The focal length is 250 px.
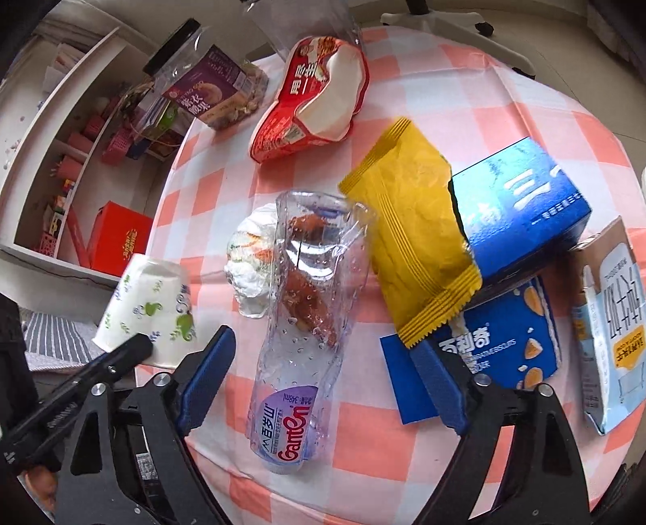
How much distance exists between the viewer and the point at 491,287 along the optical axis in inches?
3.98

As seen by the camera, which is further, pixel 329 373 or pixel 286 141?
pixel 286 141

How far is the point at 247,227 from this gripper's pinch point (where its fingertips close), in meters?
0.08

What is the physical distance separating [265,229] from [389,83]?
0.19 metres

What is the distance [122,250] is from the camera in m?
0.69

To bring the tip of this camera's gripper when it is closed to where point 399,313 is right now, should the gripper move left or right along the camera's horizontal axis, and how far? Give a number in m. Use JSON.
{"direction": "right", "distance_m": 0.033}

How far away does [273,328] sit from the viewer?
0.11 m

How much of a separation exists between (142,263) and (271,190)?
0.13m

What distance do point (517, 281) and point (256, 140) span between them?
0.746ft

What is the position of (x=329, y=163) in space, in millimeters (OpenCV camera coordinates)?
(5, -86, 201)

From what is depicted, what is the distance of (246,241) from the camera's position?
139 millimetres

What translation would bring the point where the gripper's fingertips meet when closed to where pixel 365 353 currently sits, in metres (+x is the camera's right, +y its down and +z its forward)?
(0.026, 0.021, 0.023)

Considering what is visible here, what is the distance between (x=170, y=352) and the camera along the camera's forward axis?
0.15 m

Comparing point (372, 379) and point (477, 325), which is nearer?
point (477, 325)

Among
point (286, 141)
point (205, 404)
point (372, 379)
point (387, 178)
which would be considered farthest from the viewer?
point (286, 141)

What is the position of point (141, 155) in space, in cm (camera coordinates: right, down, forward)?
(-98.0, -58.7, 98.5)

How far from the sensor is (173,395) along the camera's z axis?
66 millimetres

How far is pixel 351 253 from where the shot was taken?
107 millimetres

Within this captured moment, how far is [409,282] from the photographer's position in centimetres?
10.1

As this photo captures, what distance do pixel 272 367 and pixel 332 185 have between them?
0.475ft

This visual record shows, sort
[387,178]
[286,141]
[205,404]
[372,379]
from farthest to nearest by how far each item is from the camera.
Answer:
[286,141]
[372,379]
[387,178]
[205,404]

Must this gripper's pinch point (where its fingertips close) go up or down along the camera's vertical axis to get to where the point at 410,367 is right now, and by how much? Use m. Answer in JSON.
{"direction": "down", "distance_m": 0.019}

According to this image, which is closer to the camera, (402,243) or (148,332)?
(402,243)

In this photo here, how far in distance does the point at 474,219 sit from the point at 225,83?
30.2cm

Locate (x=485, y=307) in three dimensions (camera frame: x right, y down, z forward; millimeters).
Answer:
(82, 22, 106)

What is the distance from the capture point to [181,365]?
7.9 centimetres

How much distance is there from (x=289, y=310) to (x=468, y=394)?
7.9 centimetres
